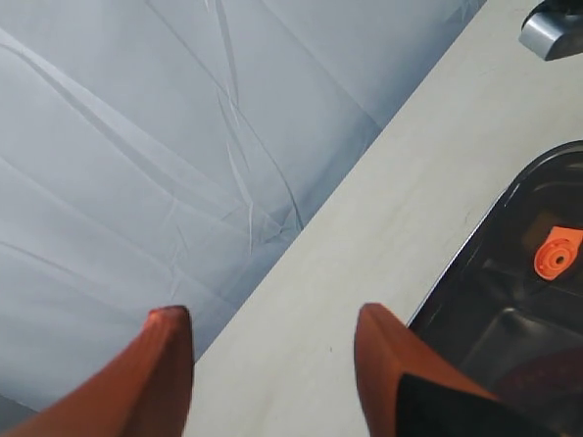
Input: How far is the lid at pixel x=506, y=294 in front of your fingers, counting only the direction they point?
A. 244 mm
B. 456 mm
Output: A
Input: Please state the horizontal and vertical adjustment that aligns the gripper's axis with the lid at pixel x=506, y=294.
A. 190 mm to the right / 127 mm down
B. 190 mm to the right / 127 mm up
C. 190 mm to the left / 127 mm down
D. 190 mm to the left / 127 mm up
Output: A
